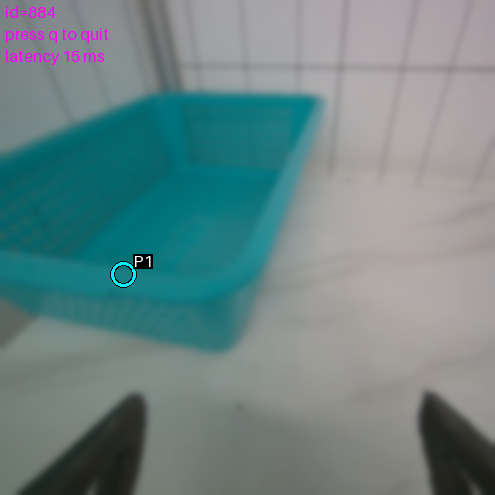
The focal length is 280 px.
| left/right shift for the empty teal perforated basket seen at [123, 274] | 67mm to the left |
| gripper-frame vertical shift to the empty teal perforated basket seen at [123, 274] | 22mm up |
